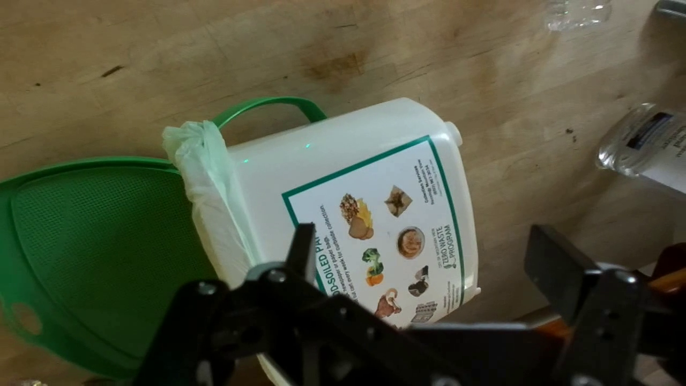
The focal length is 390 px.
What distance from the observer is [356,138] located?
296 mm

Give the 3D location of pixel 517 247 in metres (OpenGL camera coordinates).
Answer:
(0.257, -0.079, -0.585)

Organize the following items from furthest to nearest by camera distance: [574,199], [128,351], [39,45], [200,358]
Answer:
[574,199] → [128,351] → [39,45] → [200,358]

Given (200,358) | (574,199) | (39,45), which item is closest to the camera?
(200,358)

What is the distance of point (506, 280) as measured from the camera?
0.61 meters

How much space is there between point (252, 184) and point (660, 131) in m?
0.49

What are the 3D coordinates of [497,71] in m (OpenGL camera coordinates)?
(0.179, 0.146, -0.463)

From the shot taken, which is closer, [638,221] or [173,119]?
[173,119]

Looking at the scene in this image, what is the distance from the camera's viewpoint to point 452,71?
0.45 metres

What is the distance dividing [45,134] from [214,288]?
395mm

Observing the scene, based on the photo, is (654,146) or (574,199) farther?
(574,199)

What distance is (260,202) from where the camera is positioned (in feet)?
0.90

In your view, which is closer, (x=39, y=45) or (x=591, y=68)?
(x=39, y=45)

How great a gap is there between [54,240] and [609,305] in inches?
19.17

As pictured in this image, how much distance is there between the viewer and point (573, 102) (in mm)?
500

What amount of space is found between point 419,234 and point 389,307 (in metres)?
0.07

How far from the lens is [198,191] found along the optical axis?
0.26 metres

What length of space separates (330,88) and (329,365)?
0.37 m

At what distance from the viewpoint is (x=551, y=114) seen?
1.644 ft

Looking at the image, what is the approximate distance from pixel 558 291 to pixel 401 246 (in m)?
0.18

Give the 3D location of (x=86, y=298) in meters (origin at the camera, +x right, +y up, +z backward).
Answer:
(-0.291, -0.116, -0.441)

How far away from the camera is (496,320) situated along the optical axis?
2.104ft

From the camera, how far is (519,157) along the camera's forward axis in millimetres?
520
